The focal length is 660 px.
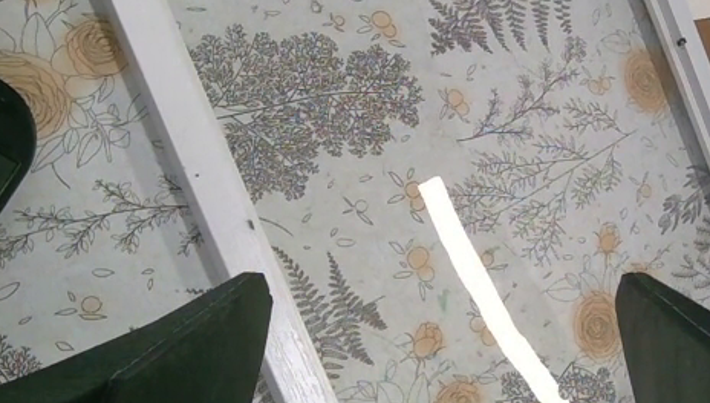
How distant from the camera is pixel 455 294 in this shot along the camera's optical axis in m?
0.358

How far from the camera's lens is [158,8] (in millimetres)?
303

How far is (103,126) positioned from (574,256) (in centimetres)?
26.5

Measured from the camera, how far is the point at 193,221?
319 millimetres

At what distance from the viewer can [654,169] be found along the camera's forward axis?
0.418 metres

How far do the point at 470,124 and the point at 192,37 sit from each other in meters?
0.155

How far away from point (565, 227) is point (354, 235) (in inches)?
5.33

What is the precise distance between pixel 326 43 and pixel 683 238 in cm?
26.8

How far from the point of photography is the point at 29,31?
0.307 metres

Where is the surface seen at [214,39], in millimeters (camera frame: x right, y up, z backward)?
(-67, 79, -334)

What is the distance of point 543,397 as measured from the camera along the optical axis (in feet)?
1.208

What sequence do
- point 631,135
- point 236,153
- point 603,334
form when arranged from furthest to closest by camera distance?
point 631,135
point 603,334
point 236,153

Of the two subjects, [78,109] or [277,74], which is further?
[277,74]

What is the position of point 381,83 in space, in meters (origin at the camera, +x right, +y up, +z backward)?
(0.016, 0.064, -0.361)

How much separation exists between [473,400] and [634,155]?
19.3 centimetres

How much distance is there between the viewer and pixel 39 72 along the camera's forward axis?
1.005 ft

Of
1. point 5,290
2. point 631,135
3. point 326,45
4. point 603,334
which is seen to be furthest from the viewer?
point 631,135

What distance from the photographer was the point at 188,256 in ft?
1.039

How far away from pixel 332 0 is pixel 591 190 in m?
0.193

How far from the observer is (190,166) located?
29.7 centimetres

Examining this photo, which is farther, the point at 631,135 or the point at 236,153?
the point at 631,135

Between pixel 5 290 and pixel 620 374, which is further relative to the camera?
pixel 620 374

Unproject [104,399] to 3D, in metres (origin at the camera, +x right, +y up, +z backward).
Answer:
(-0.029, -0.024, -0.084)
